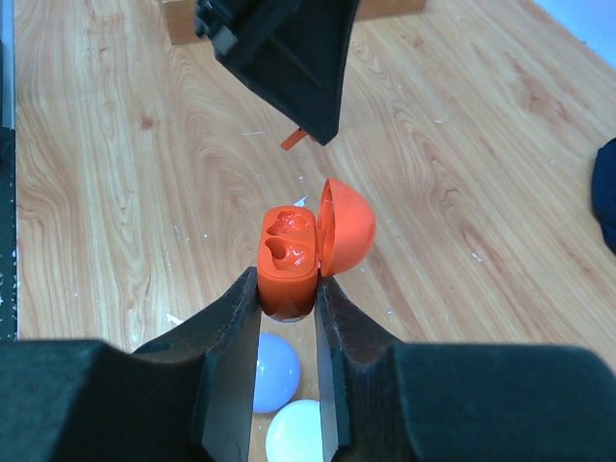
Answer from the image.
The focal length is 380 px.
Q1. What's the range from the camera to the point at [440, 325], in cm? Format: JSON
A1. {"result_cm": 28.7}

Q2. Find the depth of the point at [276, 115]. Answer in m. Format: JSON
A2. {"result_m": 0.389}

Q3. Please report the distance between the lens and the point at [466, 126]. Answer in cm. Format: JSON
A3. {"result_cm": 40.8}

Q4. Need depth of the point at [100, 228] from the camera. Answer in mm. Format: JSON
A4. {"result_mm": 302}

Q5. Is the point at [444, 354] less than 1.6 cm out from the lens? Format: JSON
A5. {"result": false}

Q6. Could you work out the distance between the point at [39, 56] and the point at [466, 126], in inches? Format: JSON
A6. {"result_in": 18.5}

